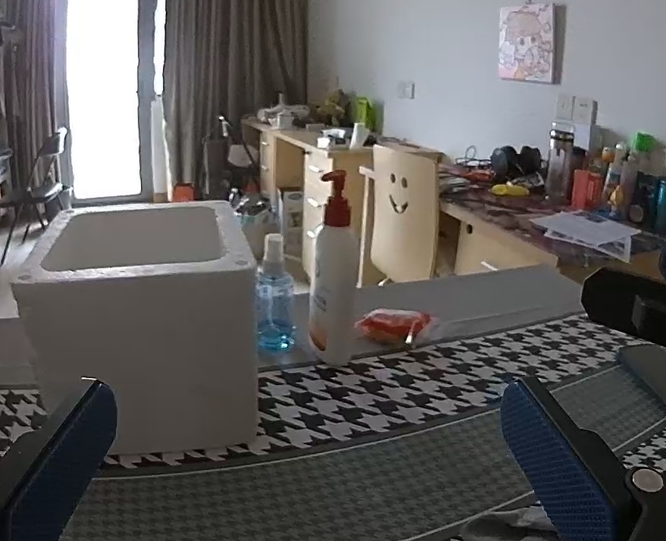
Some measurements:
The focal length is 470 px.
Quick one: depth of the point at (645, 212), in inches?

about 43.4 in

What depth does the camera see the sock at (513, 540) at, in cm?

about 26.2 cm

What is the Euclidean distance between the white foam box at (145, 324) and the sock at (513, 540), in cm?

about 29.2 cm

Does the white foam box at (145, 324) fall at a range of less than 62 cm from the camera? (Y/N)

Y

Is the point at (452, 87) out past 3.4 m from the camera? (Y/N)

N

